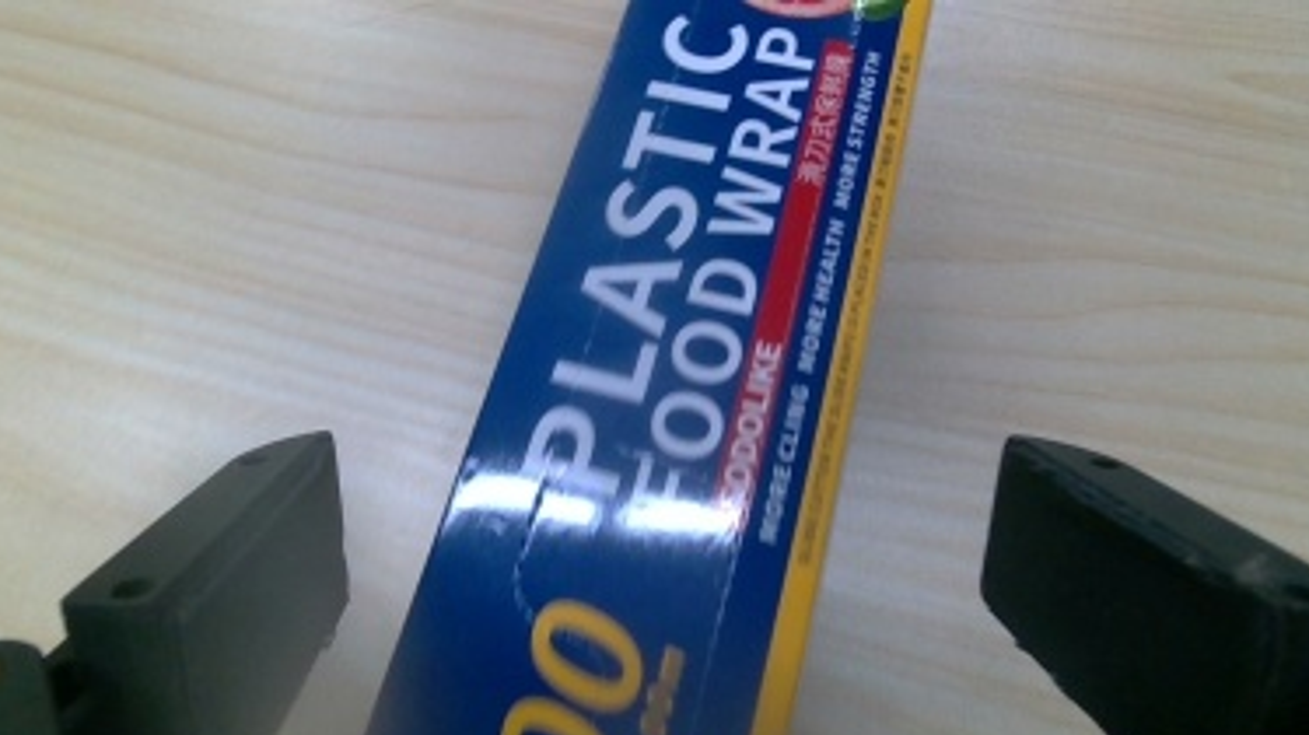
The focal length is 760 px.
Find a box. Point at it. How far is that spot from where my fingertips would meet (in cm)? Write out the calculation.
Where the fingertips would meet: at (653, 463), depth: about 11.2 cm
Box: at (582, 712), depth: about 9.1 cm
Ahead = object depth - fingertip depth = 9.1 - 11.2 = -2.1 cm
Right of the fingertips: about -1.0 cm
Down from the fingertips: about 2.9 cm
Total distance = sqrt(ahead^2 + right^2 + down^2) = sqrt((-2.1)^2 + (-1.0)^2 + 2.9^2) = 3.7 cm
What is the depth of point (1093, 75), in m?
0.188
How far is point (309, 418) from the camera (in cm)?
16.4
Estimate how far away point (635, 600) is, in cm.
9.5
